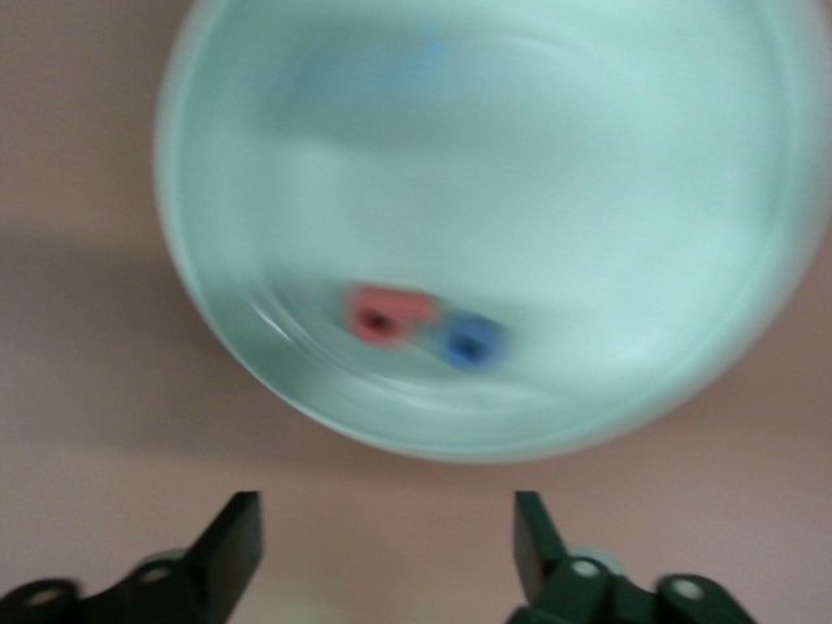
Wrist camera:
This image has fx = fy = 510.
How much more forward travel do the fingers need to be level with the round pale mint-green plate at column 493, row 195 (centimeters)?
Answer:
1.7
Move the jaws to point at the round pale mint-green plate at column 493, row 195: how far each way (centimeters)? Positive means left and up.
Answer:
-3.5, 10.3
